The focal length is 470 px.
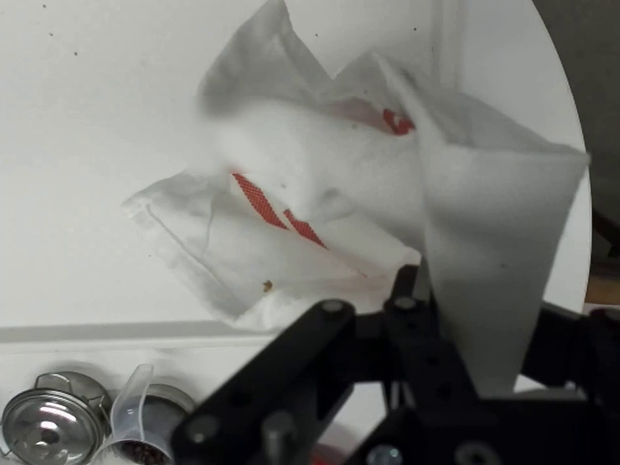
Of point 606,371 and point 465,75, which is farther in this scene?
point 465,75

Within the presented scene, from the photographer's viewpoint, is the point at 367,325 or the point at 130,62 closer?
the point at 367,325

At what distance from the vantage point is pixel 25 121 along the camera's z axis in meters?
0.437

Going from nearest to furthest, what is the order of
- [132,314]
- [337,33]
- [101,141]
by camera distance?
[337,33]
[101,141]
[132,314]

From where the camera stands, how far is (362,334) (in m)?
0.122

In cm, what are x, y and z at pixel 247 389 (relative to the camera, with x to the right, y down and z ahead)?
(-1.3, 3.2, 9.8)

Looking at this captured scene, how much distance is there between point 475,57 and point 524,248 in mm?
316

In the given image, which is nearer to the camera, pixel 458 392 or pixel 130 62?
pixel 458 392

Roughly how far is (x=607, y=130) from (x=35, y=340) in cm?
123.7

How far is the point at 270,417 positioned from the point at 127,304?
43.4 centimetres

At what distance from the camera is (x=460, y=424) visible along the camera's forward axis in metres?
0.076

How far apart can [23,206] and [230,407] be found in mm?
449

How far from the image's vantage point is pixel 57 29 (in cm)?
41.2

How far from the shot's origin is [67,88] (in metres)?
0.426

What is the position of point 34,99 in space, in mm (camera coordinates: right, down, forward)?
(-236, -115, 431)

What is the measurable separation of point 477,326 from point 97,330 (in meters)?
0.451

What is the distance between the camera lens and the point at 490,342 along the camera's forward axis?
0.439ft

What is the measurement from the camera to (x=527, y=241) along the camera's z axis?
12.9 centimetres

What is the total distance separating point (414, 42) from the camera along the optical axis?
39.5 cm

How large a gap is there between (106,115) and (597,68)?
111.4cm

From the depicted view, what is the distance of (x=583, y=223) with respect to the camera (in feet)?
1.430

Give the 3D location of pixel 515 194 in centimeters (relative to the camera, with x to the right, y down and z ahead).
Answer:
(5.6, -1.0, 12.6)

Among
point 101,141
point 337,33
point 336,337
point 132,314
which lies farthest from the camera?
point 132,314
